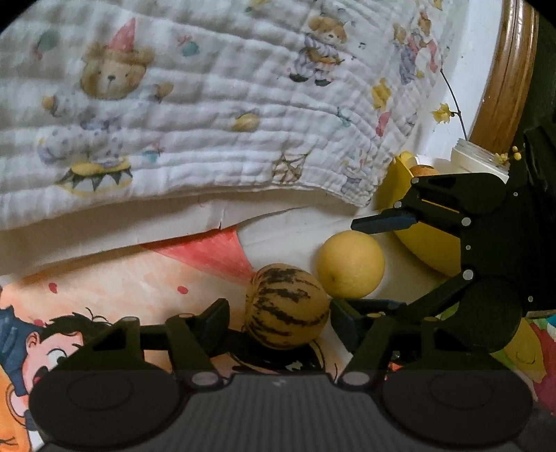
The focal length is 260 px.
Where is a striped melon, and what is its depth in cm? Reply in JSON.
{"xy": [286, 303], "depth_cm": 13.1}
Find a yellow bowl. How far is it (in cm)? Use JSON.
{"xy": [435, 247], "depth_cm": 25.4}
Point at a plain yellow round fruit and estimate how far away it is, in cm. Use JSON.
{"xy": [350, 259], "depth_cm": 18.4}
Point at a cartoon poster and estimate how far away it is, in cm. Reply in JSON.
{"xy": [80, 300], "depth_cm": 12.5}
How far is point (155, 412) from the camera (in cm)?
4.2
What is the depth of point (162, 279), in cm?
16.4
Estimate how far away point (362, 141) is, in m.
0.206
